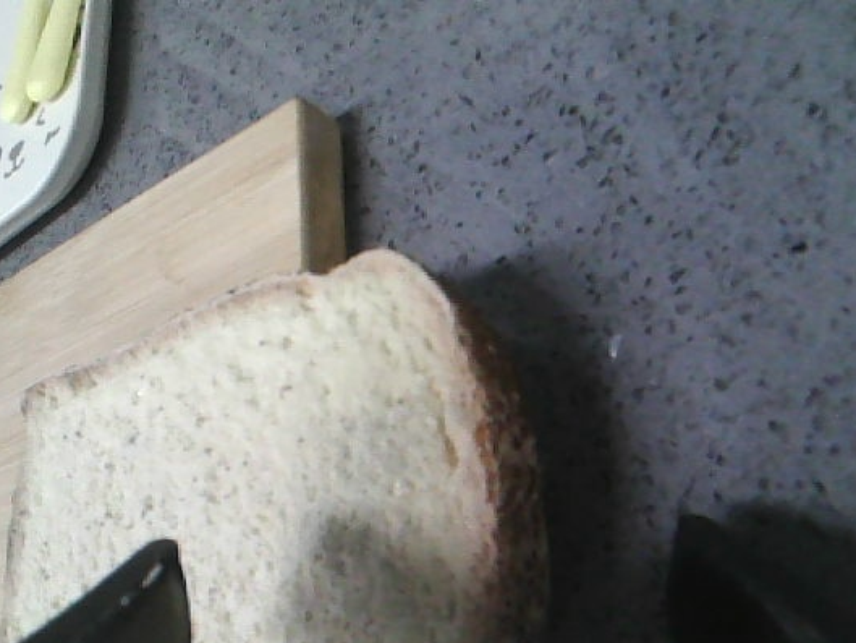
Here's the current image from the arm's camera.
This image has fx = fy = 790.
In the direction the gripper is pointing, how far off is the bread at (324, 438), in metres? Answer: 0.034
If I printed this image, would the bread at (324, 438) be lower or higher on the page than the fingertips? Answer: higher
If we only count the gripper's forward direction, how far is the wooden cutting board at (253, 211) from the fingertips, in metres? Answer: 0.110
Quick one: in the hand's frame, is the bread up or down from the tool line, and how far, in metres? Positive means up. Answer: 0.008
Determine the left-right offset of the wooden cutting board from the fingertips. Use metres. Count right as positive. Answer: -0.047
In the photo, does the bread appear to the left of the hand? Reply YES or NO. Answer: YES
